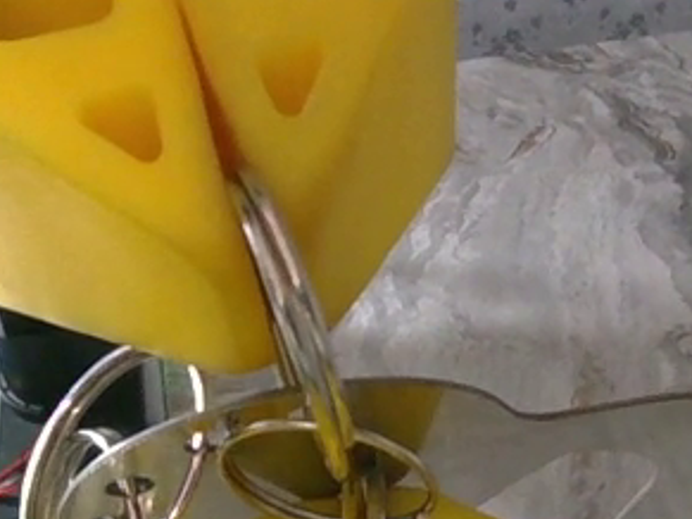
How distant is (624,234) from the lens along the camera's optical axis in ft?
1.840

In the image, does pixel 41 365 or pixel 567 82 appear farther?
pixel 567 82

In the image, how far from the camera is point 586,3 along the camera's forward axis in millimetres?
772

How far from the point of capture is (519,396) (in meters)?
0.472

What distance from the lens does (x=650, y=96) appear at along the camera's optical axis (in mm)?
673

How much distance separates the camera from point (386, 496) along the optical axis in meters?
0.087

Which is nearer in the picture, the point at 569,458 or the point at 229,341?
the point at 229,341

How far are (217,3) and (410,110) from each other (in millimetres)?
18

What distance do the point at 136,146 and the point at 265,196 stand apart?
11mm

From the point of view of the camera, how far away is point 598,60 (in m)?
0.711

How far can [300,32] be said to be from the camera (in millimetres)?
67

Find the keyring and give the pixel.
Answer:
(300, 339)

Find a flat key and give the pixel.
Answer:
[607, 444]

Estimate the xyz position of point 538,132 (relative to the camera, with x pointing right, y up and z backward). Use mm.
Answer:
(134, 89, -641)

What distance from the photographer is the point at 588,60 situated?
0.711 metres

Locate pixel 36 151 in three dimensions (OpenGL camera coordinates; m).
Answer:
(-0.021, 0.007, -0.063)

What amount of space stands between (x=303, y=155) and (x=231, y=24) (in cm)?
1.2

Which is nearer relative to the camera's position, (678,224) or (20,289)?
(20,289)
